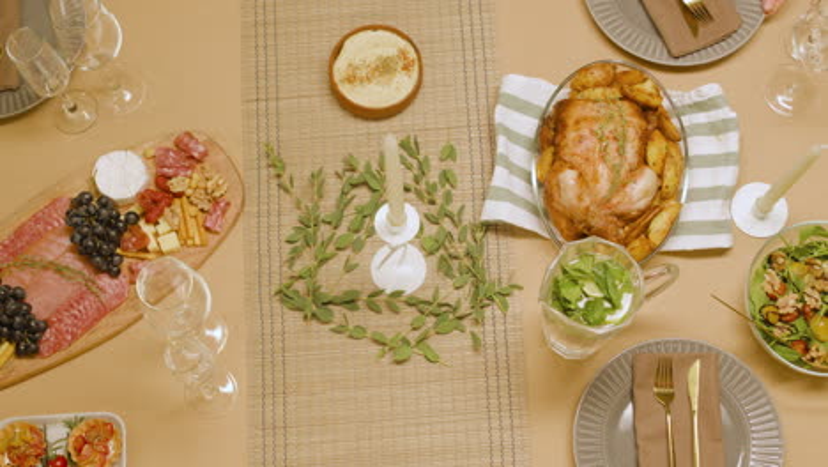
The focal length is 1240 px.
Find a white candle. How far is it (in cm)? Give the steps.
Position in the image: (393, 183)
Edges: (390, 135), (397, 225)
Apparent span = √((397 - 390)² + (225 - 135)²) = 90 px
Physical span ≈ 12.5 cm
Depth = focal length · physical span / apparent span = 1240 · 12.5 / 90 = 172.2 cm
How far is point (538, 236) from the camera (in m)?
1.84
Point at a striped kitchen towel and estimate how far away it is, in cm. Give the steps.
Position in the image: (701, 161)
Edges: (498, 149), (738, 174)
Apparent span = √((738 - 498)² + (174 - 149)²) = 241 px
Physical span ≈ 36.1 cm
Depth = focal length · physical span / apparent span = 1240 · 36.1 / 241 = 185.7 cm
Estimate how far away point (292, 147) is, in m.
1.91
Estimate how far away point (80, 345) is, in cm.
180.7
